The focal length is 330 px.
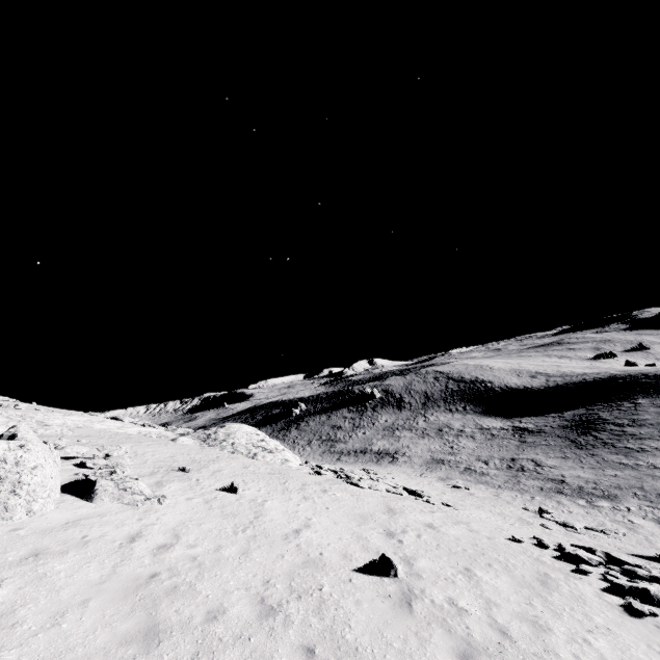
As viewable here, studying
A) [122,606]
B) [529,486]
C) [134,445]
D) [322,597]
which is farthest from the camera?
[529,486]

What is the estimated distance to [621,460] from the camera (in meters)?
33.0

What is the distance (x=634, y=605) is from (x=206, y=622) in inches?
415

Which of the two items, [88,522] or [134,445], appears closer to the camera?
[88,522]

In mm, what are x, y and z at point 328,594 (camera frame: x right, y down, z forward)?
(-22, 6221, 7736)

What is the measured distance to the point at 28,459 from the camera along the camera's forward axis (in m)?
9.57

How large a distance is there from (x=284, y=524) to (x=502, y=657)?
7.30 m

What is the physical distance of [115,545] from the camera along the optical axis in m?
8.86

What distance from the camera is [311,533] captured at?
36.5 feet

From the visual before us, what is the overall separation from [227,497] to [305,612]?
7702 mm

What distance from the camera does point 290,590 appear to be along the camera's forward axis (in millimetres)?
7753

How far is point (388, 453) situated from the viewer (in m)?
54.5

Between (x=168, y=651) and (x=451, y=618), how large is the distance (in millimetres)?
5746

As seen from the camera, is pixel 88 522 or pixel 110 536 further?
pixel 88 522

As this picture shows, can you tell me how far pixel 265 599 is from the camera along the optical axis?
24.2 feet

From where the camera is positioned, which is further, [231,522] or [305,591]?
[231,522]

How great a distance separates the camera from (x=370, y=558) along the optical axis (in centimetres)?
977

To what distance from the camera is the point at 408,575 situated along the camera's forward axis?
29.6ft

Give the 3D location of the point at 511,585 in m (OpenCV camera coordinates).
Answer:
(5.03, 7.12, 9.13)

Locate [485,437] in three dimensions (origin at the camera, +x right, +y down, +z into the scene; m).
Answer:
(25.85, 18.06, 54.95)

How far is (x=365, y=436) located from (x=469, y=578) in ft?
204

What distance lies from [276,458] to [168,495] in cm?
1106

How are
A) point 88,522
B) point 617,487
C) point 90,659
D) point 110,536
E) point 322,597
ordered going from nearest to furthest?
point 90,659
point 322,597
point 110,536
point 88,522
point 617,487
